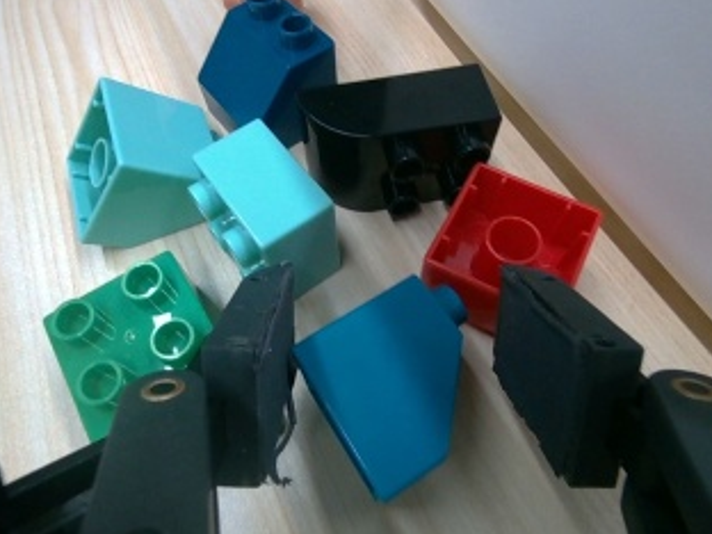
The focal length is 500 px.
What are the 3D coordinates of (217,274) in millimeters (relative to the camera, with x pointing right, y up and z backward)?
(-37, -2, -134)

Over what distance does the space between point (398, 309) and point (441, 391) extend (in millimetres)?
17

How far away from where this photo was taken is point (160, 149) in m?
0.12

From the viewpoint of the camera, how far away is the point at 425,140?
0.12 meters

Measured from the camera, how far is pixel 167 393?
66 millimetres

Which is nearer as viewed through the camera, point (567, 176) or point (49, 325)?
point (49, 325)

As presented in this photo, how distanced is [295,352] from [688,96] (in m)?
0.09

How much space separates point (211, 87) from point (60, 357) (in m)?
0.09

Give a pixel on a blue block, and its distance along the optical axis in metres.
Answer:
(389, 384), 0.089 metres

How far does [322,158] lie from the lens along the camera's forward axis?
0.424 feet

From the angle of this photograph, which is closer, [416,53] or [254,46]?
[254,46]

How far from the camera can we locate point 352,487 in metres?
0.11

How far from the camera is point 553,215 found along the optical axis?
117 millimetres

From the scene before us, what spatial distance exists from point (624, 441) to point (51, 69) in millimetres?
201

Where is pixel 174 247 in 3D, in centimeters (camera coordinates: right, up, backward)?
(-5.1, 0.5, -13.9)

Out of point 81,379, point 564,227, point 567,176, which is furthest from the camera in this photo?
point 567,176

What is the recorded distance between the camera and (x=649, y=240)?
119 millimetres

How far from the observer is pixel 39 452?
11.4cm
